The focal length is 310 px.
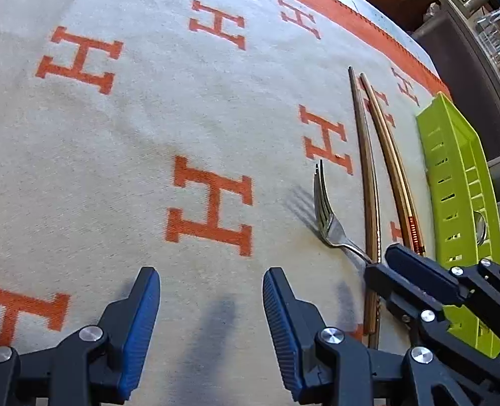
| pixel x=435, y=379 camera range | 0.060 meters |
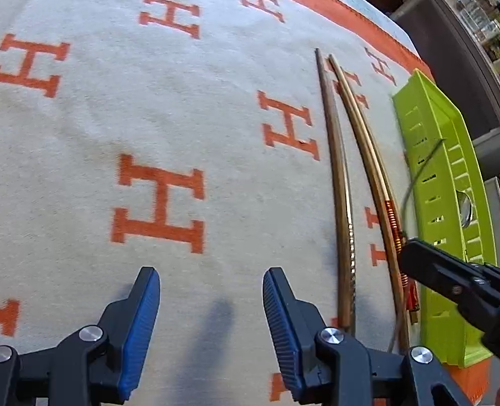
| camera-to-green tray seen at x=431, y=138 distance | 0.261 meters |
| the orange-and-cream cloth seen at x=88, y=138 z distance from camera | 0.138 meters |
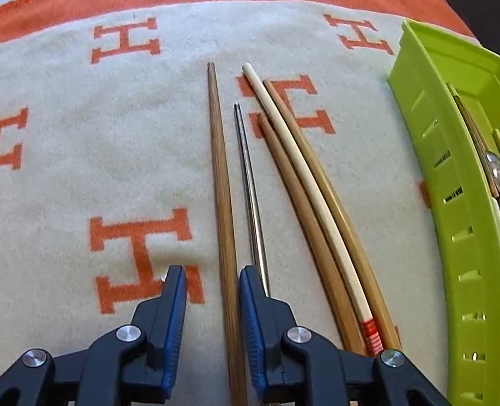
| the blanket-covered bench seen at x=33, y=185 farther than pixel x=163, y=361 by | 0.059 meters |
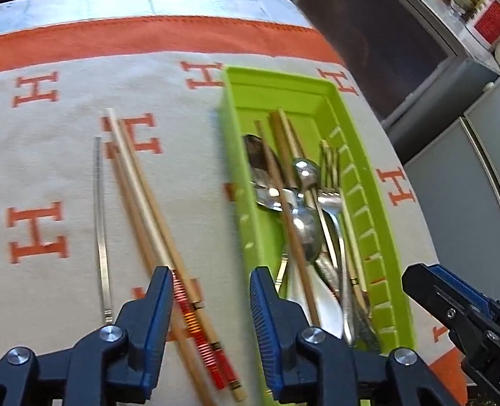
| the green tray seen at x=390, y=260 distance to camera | 0.224 meters |
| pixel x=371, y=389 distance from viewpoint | 0.069 meters |
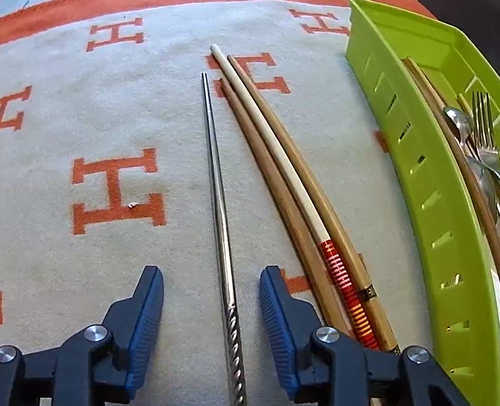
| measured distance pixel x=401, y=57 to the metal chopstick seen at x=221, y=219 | 0.207 meters |
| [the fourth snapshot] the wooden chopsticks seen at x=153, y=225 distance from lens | 0.212 meters |
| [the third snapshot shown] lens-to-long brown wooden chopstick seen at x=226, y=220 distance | 0.136 meters |
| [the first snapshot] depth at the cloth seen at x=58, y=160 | 0.124 meters |
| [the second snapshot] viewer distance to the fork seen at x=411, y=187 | 0.275 meters |
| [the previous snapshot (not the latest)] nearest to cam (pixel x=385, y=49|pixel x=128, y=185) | pixel x=128, y=185 |
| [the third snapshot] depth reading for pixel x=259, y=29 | 0.190 meters |
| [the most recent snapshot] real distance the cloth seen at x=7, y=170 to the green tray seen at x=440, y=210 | 0.231 meters |
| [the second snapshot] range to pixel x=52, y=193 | 0.121 meters |
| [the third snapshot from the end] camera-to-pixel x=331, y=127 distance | 0.166 meters |
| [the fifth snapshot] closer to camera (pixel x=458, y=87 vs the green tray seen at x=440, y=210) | the green tray seen at x=440, y=210 |
